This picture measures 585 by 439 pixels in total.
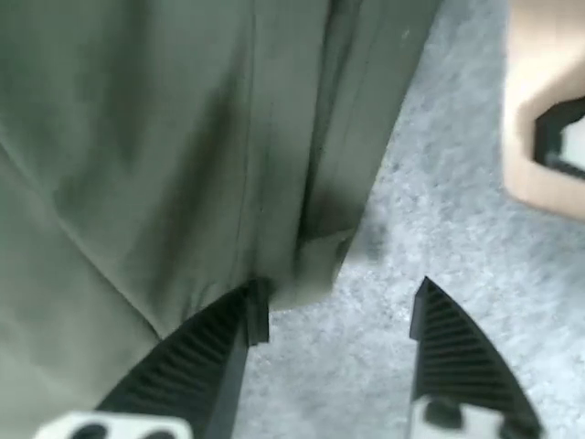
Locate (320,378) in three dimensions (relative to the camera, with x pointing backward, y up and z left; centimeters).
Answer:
(-16.0, -6.1, -1.1)

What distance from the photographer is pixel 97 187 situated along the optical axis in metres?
0.11

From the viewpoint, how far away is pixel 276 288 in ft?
0.42

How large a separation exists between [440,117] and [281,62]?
0.05 meters

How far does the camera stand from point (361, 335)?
0.496ft

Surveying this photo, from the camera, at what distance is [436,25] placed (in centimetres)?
10.5

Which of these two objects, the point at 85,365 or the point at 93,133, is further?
the point at 85,365

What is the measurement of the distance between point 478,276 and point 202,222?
3.73 inches

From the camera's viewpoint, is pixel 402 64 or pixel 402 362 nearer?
pixel 402 64

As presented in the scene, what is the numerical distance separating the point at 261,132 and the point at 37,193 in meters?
0.06

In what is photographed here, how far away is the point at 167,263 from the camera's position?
12.4 cm

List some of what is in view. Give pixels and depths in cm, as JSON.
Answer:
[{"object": "olive shirt", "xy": [165, 137], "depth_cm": 10.9}]

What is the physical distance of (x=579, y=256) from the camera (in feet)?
0.46

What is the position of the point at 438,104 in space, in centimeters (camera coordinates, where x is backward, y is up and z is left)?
(-11.5, 3.2, -4.1)

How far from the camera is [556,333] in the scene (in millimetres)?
156

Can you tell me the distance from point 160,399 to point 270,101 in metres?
0.07

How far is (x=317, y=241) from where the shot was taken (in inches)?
5.04

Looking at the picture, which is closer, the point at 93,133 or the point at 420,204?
the point at 93,133
